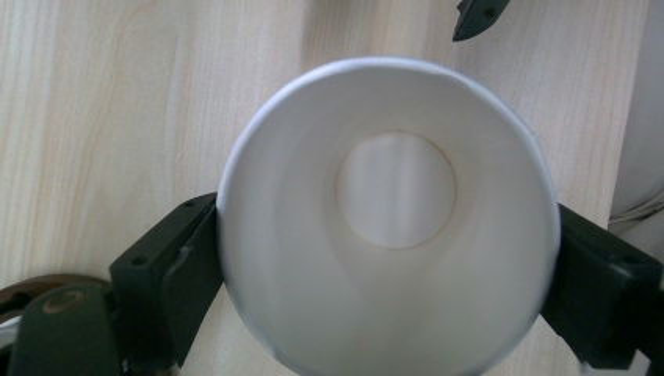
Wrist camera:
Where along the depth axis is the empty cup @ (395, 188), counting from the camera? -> 5 inches
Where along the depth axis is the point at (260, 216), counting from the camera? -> 4 inches
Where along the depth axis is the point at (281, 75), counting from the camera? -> 7 inches
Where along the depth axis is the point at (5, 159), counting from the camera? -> 7 inches
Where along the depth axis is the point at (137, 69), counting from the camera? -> 7 inches
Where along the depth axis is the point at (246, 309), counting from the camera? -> 3 inches
